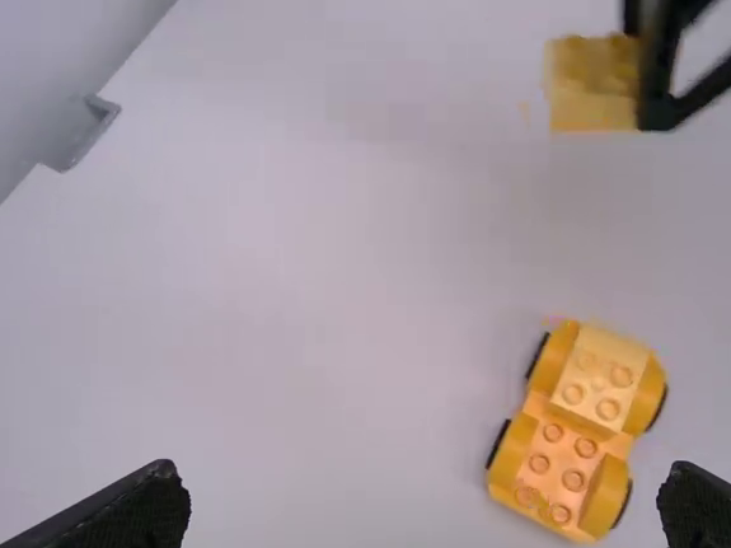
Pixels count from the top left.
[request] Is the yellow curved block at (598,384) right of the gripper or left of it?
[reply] right
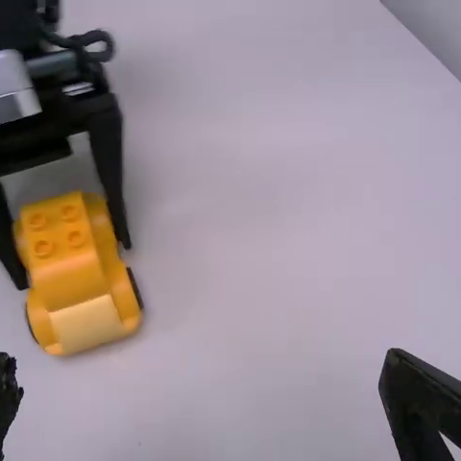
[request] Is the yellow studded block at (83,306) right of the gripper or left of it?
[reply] left
